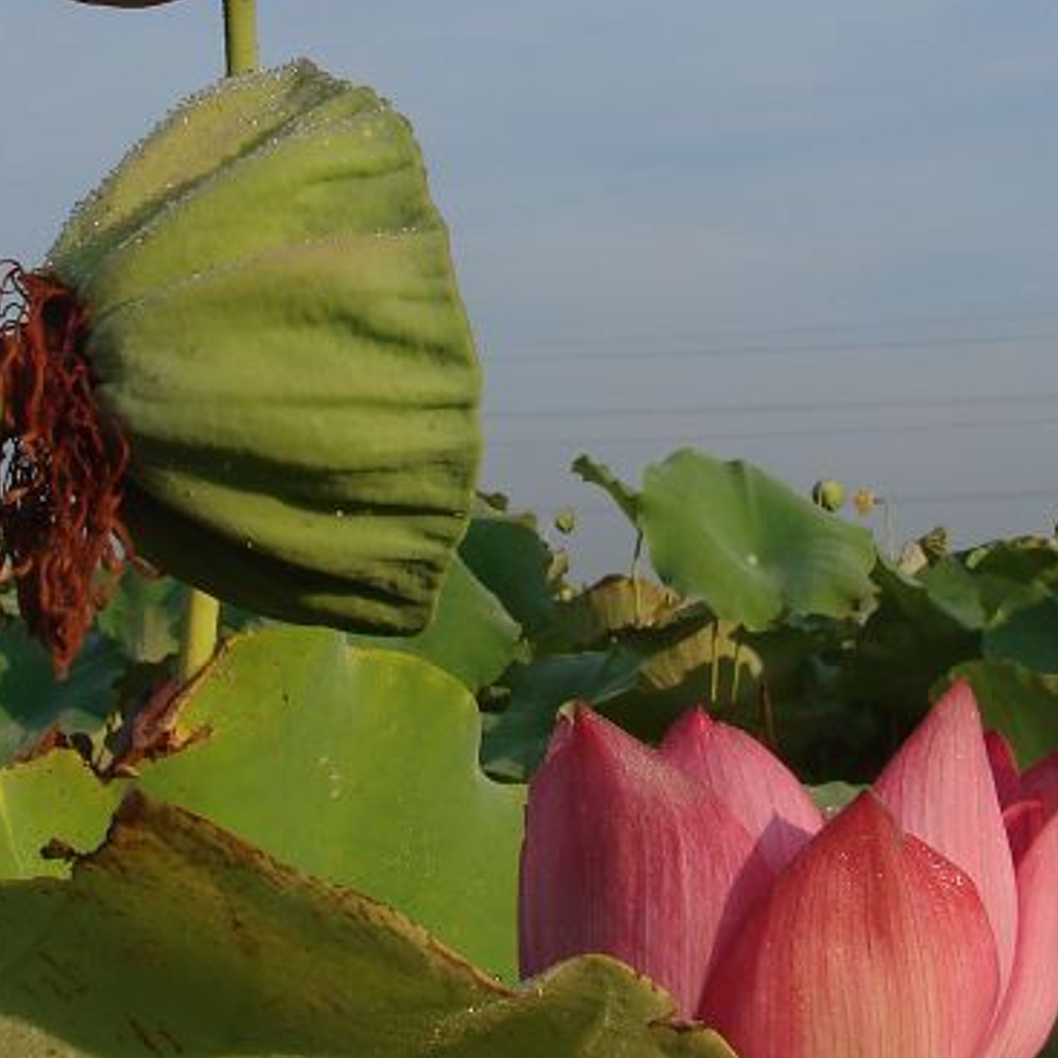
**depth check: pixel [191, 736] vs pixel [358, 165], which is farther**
Pixel [191, 736].

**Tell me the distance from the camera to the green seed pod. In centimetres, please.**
About 70.8 centimeters.

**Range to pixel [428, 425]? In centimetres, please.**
About 71.3 centimeters.

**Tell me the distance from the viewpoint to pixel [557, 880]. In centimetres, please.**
About 78.3 centimeters.

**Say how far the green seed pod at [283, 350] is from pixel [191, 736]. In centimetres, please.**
About 21.9 centimeters.

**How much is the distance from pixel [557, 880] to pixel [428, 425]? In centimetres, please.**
About 11.9 centimeters.

